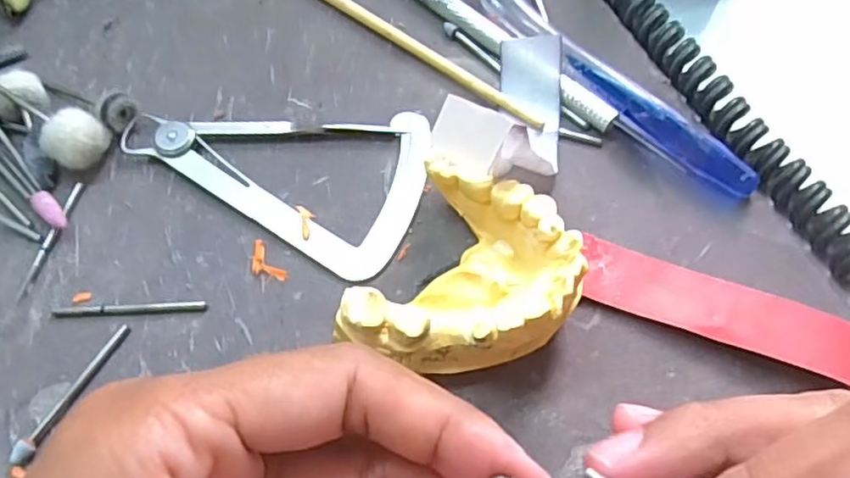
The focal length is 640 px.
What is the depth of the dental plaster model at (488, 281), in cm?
17.2
